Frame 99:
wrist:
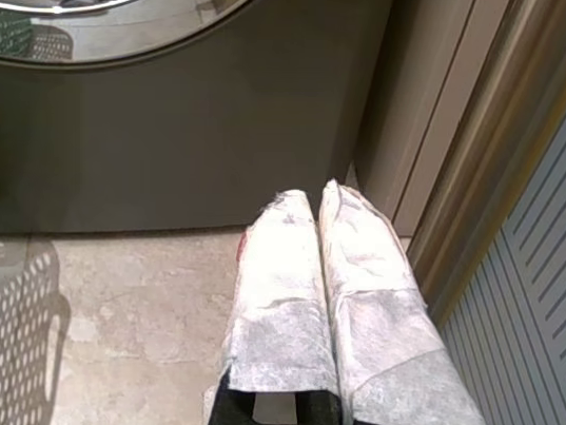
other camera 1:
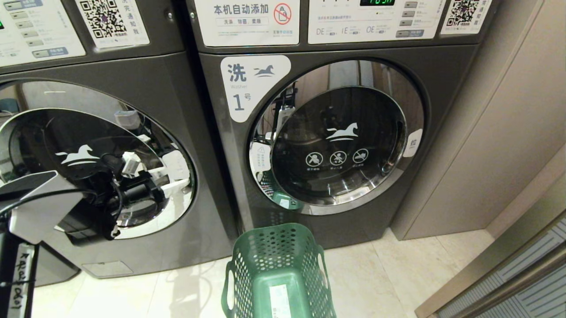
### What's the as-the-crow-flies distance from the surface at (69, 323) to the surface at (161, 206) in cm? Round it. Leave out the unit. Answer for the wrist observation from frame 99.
19

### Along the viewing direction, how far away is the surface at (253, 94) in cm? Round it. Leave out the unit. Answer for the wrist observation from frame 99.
74

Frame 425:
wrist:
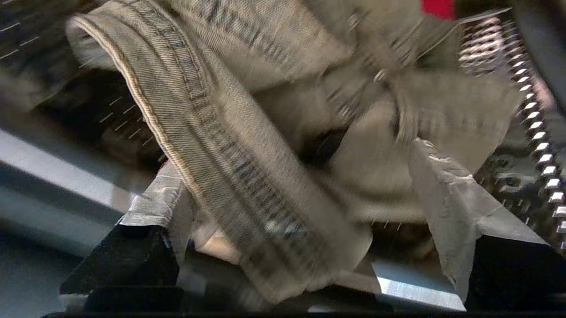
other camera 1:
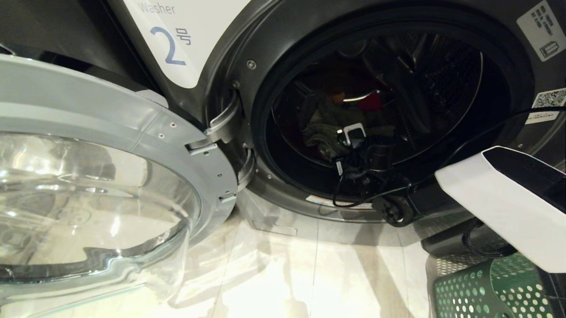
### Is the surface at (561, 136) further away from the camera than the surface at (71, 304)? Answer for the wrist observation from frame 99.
No.

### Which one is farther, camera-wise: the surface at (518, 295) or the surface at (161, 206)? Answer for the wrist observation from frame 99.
surface at (161, 206)

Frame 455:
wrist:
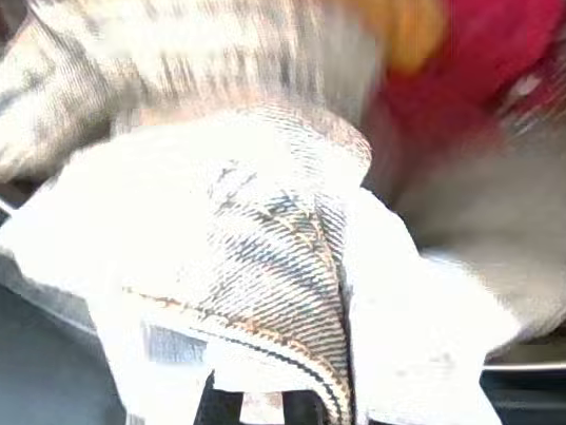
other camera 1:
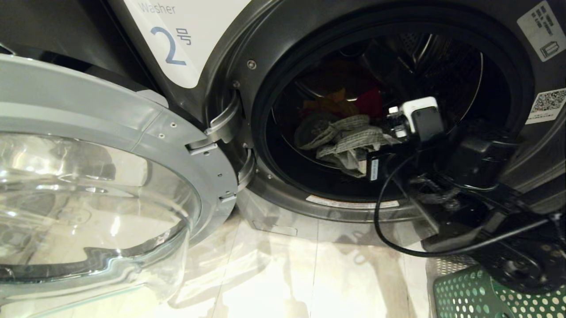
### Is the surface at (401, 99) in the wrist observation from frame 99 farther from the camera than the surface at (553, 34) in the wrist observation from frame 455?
Yes.

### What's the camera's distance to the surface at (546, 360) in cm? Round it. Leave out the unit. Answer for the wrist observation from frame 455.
28

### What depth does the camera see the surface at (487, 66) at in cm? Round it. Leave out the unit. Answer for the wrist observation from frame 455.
51

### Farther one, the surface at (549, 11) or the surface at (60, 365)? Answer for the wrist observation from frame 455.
surface at (549, 11)

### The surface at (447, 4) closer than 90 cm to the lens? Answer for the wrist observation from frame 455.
Yes.

